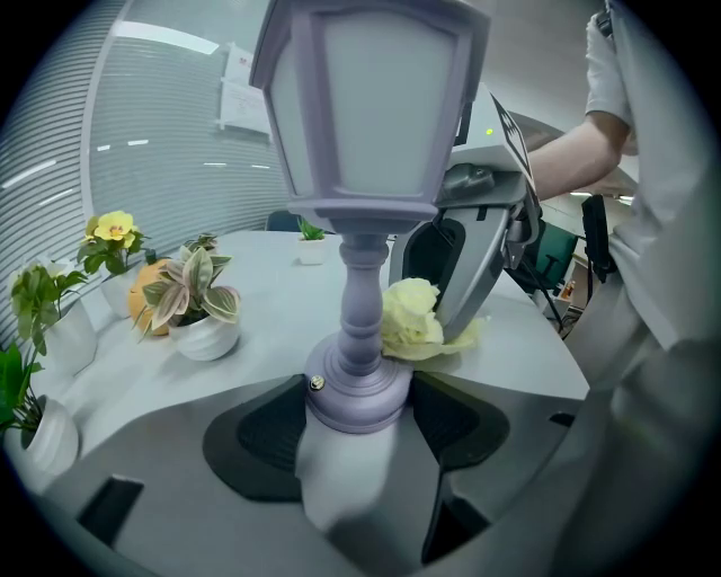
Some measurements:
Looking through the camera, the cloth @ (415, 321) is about 0.090 meters away.
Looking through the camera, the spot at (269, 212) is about 0.857 meters away.
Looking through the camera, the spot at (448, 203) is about 0.119 meters away.
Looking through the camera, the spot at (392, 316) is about 0.092 meters away.
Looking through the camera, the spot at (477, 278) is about 0.089 meters away.
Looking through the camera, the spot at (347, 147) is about 0.033 meters away.
